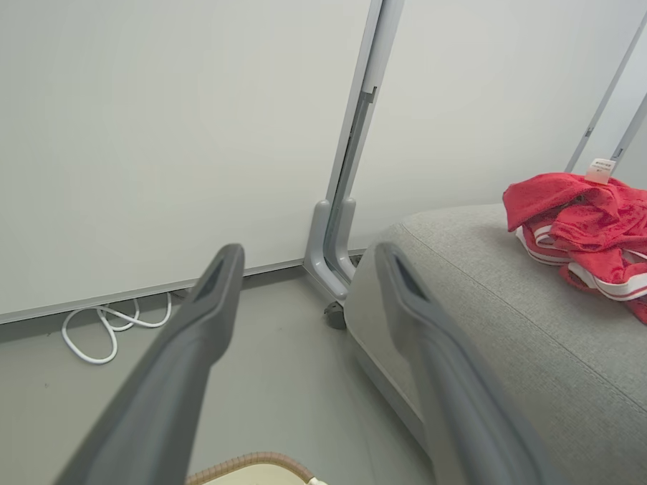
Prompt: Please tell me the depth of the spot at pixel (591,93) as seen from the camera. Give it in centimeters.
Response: Approximately 115.2 cm.

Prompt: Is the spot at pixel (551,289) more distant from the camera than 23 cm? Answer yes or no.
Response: Yes.

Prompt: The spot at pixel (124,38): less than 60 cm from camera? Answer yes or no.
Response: Yes.

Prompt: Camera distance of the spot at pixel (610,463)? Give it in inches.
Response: Approximately 12.2 in.

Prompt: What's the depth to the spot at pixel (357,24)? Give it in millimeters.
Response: Approximately 620 mm.

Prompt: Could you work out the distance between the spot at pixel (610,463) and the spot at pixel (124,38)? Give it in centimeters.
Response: Approximately 72.4 cm.

